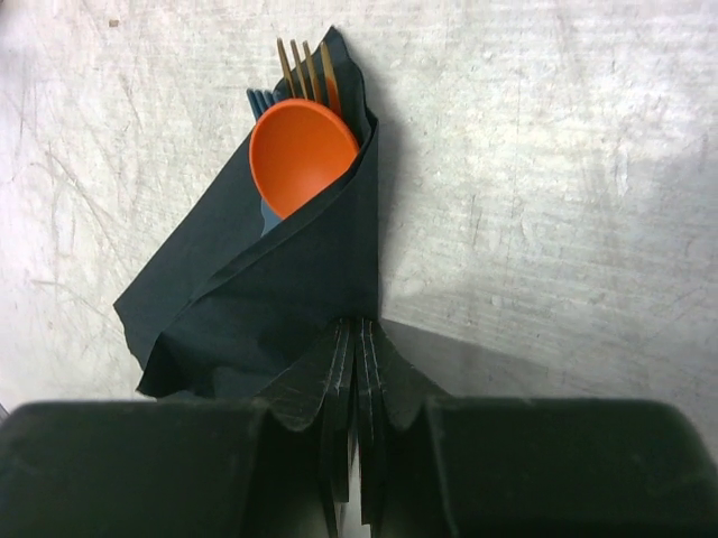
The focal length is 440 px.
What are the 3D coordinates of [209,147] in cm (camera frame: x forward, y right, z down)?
(19.5, -6.5, -5.3)

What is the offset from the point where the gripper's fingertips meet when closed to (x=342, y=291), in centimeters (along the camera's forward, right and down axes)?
(0.0, -0.2, -1.1)

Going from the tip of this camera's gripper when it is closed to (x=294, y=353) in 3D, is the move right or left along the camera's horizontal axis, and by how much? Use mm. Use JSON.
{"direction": "left", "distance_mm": 21}

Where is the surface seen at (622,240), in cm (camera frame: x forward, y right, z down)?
(10.5, 6.3, -0.7)

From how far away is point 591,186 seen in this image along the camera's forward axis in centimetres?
10.7

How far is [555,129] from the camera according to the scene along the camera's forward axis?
110mm

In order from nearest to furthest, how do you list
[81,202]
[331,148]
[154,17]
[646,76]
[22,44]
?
1. [646,76]
2. [331,148]
3. [154,17]
4. [81,202]
5. [22,44]

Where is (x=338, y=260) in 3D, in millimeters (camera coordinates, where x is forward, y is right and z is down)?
(144, -6, -2)

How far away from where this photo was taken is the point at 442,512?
33 millimetres

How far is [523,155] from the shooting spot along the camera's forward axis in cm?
11.6

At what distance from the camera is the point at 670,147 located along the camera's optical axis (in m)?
0.10

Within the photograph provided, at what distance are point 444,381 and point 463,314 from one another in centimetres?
2.3

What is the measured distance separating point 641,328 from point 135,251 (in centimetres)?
23.9

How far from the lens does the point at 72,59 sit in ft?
0.86

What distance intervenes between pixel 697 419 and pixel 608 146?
66mm

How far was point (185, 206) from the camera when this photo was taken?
211 mm

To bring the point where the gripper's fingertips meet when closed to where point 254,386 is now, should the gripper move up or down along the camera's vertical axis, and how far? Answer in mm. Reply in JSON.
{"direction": "down", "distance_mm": 31}

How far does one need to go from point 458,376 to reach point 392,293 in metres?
0.03

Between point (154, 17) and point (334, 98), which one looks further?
point (154, 17)

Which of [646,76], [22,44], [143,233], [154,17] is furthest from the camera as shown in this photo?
[22,44]

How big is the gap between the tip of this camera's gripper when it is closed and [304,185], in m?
0.05

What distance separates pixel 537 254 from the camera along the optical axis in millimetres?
117

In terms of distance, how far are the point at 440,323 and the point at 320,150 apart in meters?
0.07

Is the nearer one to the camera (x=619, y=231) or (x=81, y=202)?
(x=619, y=231)

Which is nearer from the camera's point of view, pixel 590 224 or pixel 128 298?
pixel 590 224

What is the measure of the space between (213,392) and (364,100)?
139mm

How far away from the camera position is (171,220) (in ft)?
0.72
